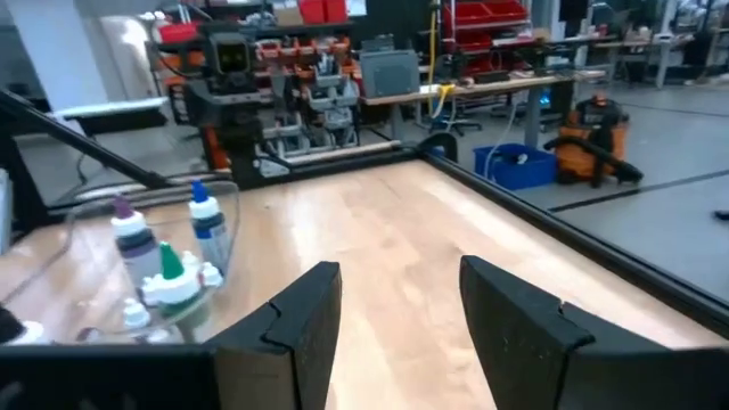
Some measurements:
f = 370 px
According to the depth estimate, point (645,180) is 2.79m from the camera.
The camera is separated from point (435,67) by 3.06m.
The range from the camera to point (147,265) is 0.35m.
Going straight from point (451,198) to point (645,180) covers 2.98m.
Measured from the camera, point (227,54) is 0.51m away.
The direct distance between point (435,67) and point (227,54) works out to 2.83m.
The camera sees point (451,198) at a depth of 0.59m.
